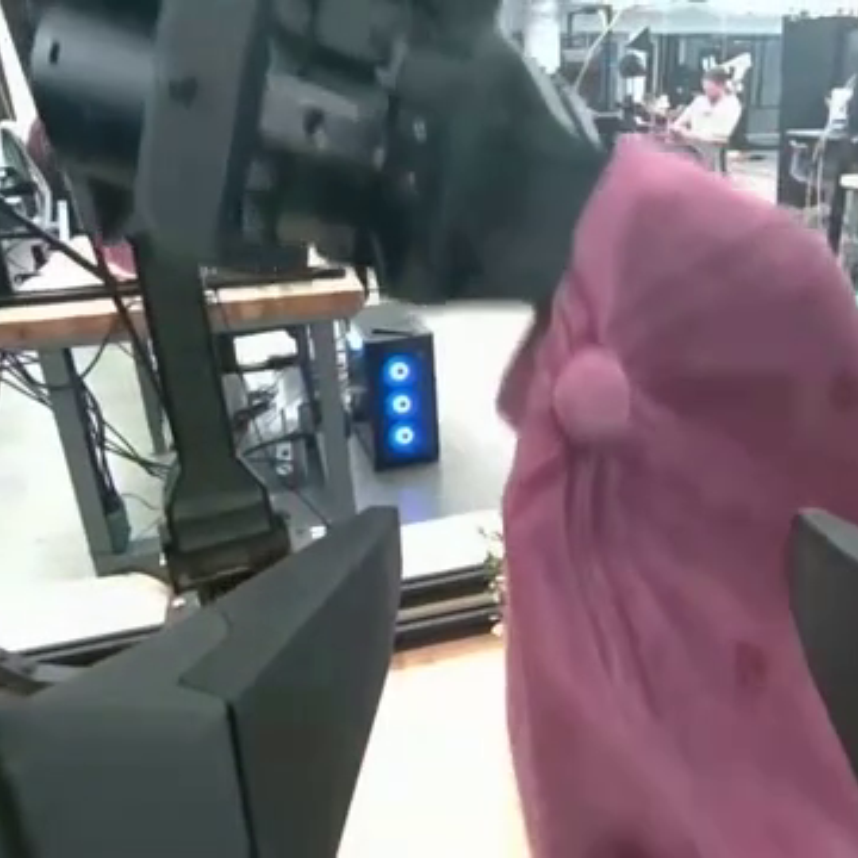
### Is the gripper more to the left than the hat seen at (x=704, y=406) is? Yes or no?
yes

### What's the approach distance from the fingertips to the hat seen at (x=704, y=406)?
63 mm

